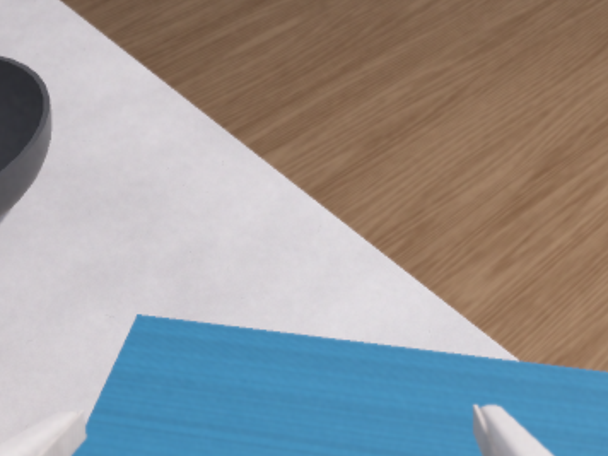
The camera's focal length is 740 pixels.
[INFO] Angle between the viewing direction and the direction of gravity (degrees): 43
